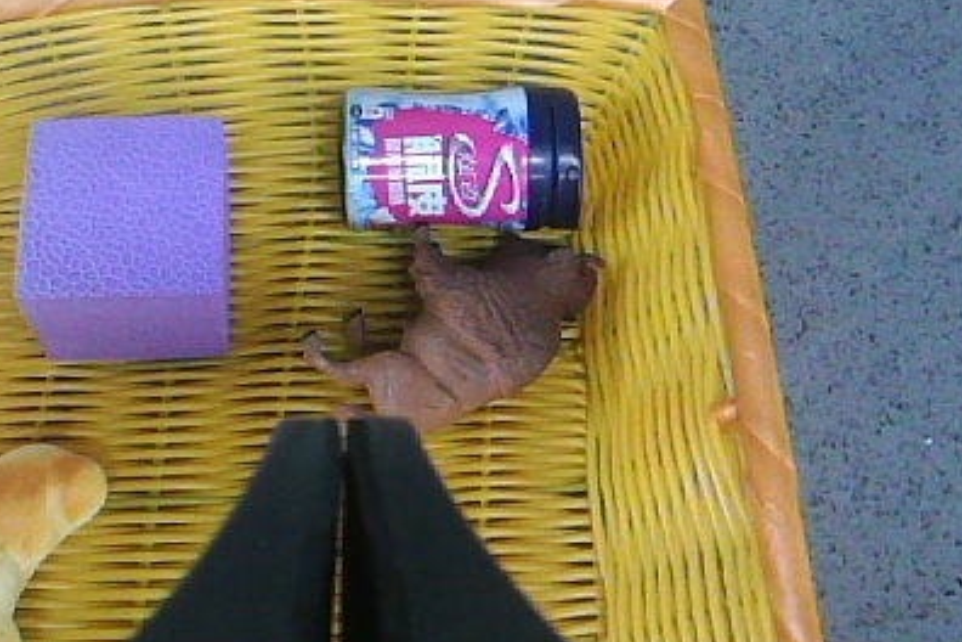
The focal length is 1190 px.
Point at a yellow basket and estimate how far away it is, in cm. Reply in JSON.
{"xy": [715, 268], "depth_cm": 34.9}
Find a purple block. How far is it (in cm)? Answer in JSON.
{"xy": [129, 237], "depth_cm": 35.6}
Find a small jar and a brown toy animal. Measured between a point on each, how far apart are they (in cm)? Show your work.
Small jar: pixel (460, 159), depth ≈ 38.7 cm
Brown toy animal: pixel (472, 331), depth ≈ 37.1 cm
Gap in the image plane ≈ 5.4 cm
Depth gap = 38.7 - 37.1 = 1.6 cm
Total distance = √(gap in the image plane² + depth gap²) = √(5.4² + 1.6²) = 5.6 cm
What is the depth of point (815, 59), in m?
0.459
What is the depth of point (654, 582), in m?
0.338
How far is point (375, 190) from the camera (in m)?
0.391
